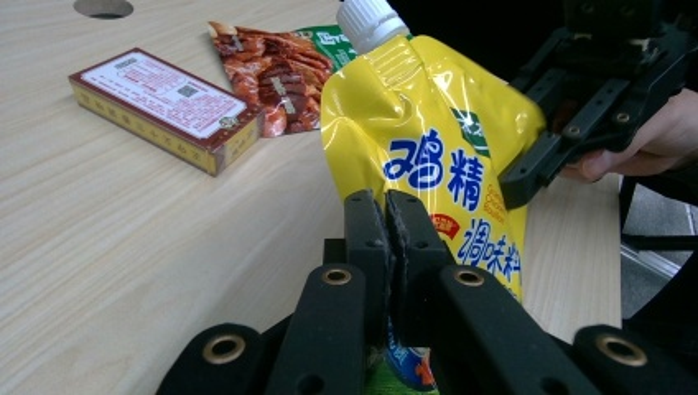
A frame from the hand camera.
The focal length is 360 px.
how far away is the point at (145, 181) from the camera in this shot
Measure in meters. It's roughly 0.228 meters from the lens.
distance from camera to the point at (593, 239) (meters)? 0.289 meters, roughly.
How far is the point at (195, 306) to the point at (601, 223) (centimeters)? It comes to 32.2 centimeters.
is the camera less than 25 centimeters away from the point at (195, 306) yes
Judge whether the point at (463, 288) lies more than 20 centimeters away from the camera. no
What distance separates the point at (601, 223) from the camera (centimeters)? It's about 30.5 centimeters away.
